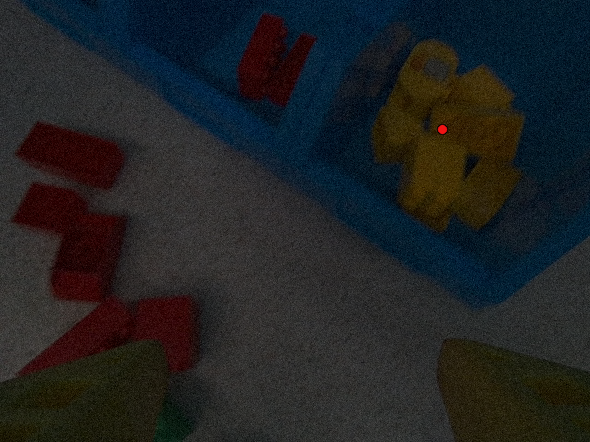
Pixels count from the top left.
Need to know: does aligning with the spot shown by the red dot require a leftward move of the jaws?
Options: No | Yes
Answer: No
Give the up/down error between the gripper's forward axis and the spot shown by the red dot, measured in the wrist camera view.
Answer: 14 mm up.
